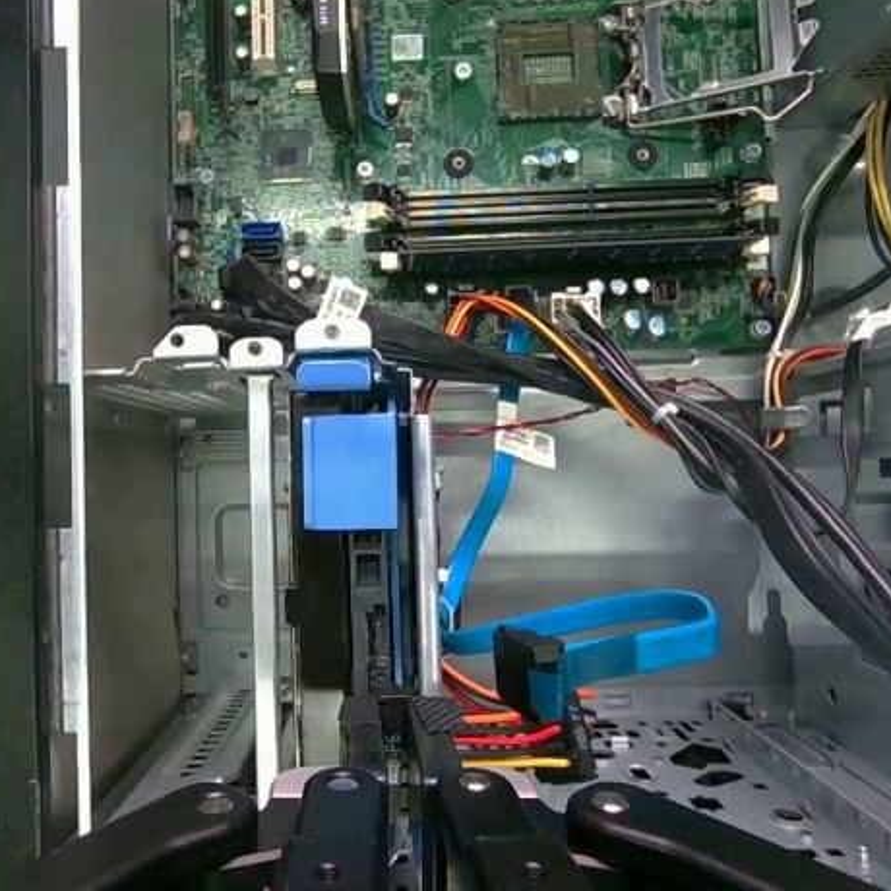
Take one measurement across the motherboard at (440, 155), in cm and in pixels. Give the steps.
Real size ≈ 24.7 cm
Opposite edges: (173, 155), (768, 155)
Size in pixels = 768 - 173 = 595 px
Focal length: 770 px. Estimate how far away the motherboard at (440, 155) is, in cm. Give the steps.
Distance from the camera = focal length * real size / size in pixels = 770 * 24.7 / 595 = 32.0 cm
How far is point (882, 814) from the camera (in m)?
0.216
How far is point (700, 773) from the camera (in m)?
0.259
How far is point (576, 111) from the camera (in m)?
0.317
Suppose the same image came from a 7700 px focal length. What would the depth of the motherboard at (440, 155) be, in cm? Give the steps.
Distance from the camera = focal length * real size / size in pixels = 7700 * 24.7 / 595 = 319.6 cm
